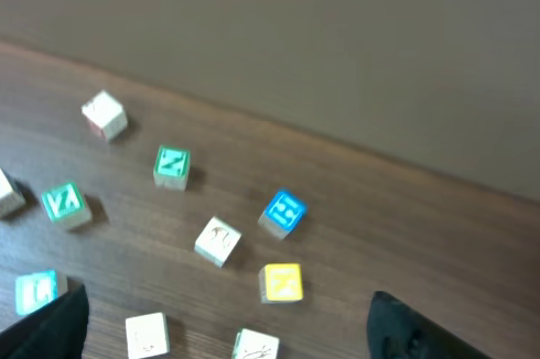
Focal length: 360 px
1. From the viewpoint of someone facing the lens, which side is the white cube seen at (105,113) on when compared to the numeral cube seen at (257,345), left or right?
right
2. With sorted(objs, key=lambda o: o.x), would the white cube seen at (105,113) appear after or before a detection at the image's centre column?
before
